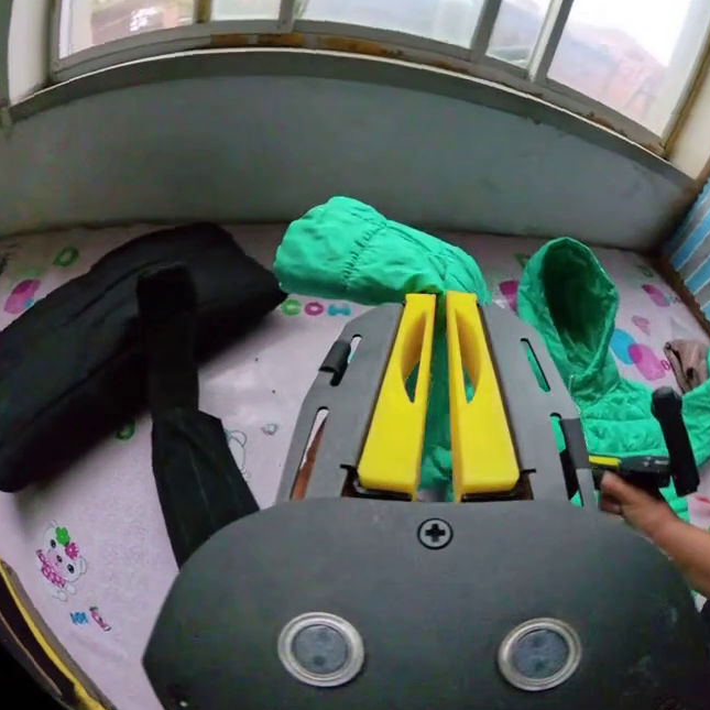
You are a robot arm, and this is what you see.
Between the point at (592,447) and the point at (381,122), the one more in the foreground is the point at (592,447).
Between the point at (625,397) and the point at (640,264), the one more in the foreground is the point at (625,397).
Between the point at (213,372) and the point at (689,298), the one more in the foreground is the point at (213,372).
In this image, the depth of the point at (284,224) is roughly 77.2 centimetres.
